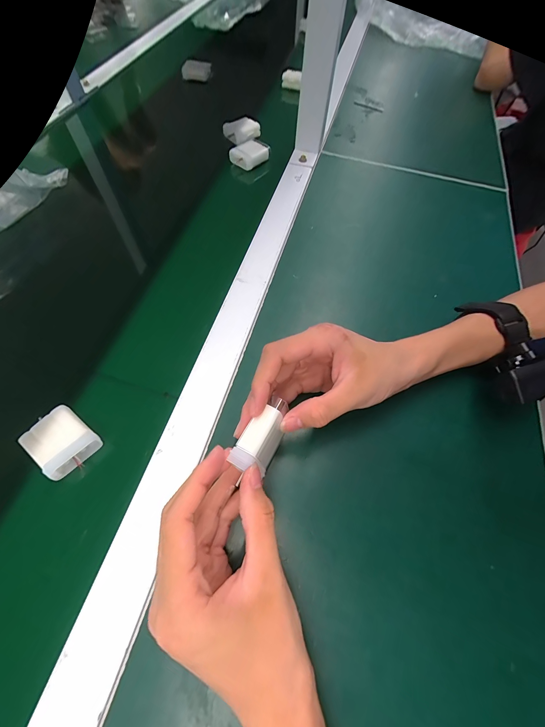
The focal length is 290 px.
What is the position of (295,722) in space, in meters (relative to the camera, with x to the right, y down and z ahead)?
(0.011, 0.179, 0.147)

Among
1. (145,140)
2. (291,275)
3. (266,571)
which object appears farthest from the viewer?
(145,140)

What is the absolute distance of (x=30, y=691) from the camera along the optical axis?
0.740 ft

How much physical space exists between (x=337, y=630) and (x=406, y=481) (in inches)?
4.78

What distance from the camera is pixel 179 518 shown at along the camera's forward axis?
0.164 m

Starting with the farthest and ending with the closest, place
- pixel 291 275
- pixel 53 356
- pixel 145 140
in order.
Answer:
pixel 53 356, pixel 145 140, pixel 291 275

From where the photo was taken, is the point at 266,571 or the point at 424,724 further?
the point at 424,724

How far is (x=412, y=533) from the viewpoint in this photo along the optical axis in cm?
23.7

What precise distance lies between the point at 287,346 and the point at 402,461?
0.521 feet

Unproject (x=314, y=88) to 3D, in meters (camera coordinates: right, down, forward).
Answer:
(0.057, -0.369, 0.393)

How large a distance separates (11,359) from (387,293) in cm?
120.8

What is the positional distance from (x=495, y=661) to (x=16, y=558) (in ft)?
1.234

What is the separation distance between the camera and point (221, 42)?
1.052 m

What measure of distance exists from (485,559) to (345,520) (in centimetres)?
11.2

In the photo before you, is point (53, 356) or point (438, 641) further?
point (53, 356)

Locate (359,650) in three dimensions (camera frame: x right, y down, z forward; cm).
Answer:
(6.0, 19.7, 20.1)

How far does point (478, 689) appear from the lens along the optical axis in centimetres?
19.6

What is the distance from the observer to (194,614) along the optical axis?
142 millimetres

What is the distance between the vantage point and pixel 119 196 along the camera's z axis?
681mm

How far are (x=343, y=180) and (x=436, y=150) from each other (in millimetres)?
326

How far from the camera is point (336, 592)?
0.709 ft

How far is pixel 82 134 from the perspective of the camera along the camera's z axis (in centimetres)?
55.7
